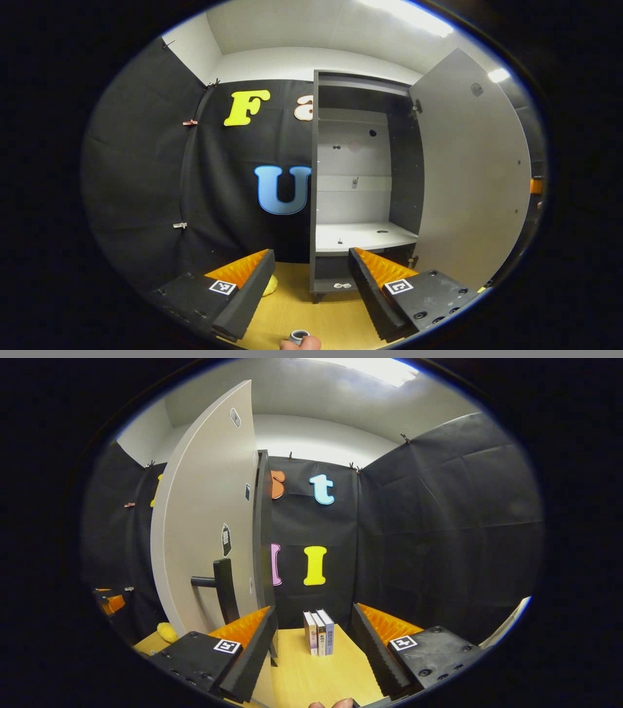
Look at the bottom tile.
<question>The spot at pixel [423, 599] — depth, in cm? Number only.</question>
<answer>33.2</answer>
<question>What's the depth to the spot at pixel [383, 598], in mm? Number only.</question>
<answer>507</answer>
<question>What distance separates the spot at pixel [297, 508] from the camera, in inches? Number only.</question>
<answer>25.0</answer>
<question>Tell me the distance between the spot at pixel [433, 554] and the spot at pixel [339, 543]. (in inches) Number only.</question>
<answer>16.5</answer>
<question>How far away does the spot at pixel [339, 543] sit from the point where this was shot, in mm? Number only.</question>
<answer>692</answer>
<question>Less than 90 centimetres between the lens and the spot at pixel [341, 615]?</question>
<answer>yes</answer>
